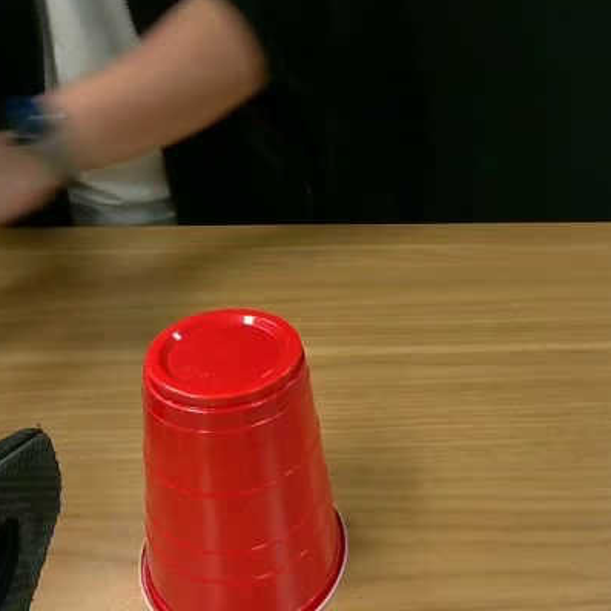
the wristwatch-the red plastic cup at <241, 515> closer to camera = red plastic cup
